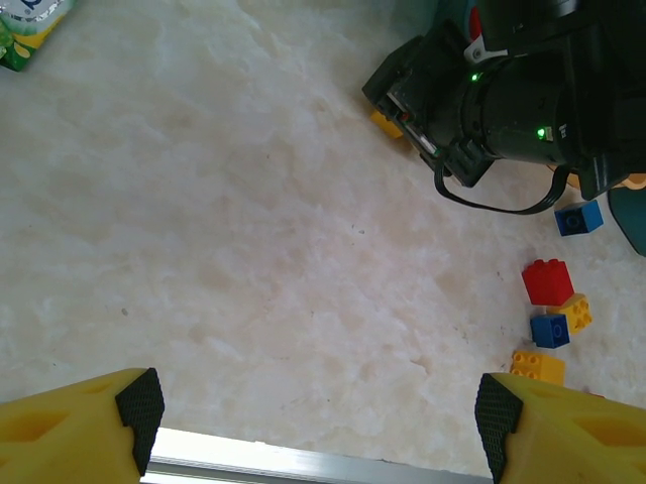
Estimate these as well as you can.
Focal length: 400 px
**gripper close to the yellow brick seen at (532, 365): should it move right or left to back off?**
left

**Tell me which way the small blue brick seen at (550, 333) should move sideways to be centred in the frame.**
left

